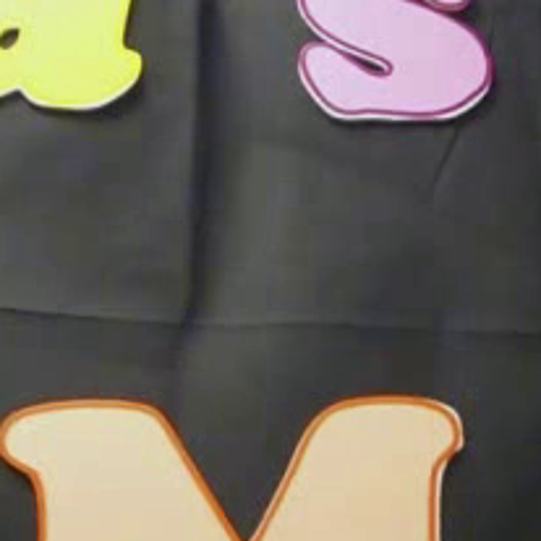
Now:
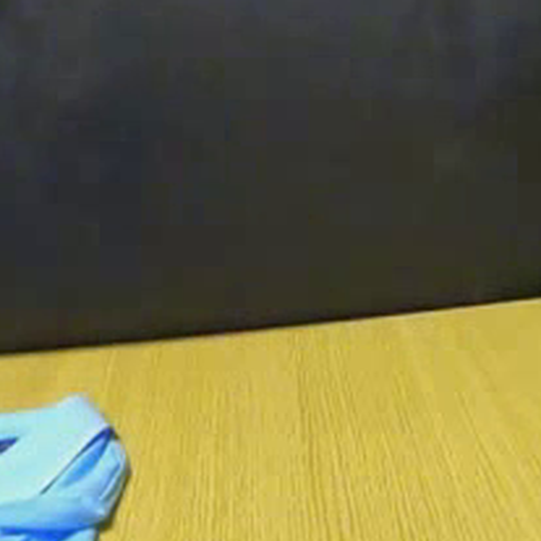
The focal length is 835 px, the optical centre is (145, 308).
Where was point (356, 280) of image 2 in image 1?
out of view
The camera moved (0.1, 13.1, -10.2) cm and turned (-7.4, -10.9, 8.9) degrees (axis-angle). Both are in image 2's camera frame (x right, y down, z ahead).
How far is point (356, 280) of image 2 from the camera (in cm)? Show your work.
In image 1: out of view, so can't triangulate
Depth by eye ≈ 62.1 cm
